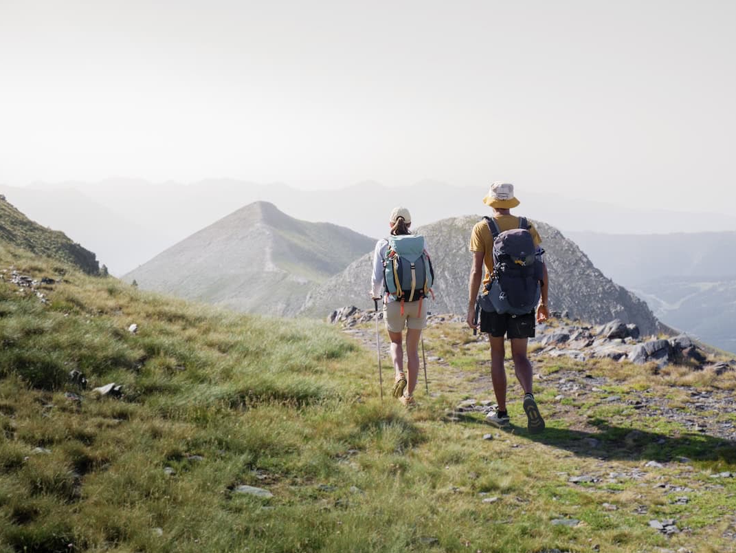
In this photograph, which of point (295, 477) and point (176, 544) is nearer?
point (176, 544)

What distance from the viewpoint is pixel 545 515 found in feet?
18.1

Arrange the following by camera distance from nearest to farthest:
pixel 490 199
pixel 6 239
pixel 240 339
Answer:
1. pixel 490 199
2. pixel 240 339
3. pixel 6 239

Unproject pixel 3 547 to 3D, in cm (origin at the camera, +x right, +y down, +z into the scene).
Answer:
(-274, 203, 408)

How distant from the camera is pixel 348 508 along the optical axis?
541 centimetres

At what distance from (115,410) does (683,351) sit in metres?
11.0

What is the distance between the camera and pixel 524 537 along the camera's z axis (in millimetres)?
5047

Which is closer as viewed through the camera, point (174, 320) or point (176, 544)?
point (176, 544)

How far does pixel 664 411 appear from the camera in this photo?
28.8 feet

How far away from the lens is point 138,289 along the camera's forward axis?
52.1 feet

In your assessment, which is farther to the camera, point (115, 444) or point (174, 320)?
point (174, 320)

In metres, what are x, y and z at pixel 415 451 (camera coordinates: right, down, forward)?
(0.63, 2.32, 7.09)

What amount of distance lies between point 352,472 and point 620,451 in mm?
3922

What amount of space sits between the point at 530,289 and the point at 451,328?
399 inches

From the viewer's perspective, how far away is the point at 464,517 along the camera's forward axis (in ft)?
17.6

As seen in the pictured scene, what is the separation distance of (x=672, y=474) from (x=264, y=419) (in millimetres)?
5269

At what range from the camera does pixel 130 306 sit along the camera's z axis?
12.8m

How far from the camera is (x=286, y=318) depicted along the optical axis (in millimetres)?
18120

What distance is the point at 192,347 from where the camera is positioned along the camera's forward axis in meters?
10.4

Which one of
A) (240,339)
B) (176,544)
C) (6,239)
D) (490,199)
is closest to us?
(176,544)

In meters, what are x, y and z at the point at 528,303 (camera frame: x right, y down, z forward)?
(2.29, 0.39, 7.50)

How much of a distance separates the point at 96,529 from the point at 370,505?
2.43m

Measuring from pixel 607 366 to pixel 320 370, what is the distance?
6234 millimetres
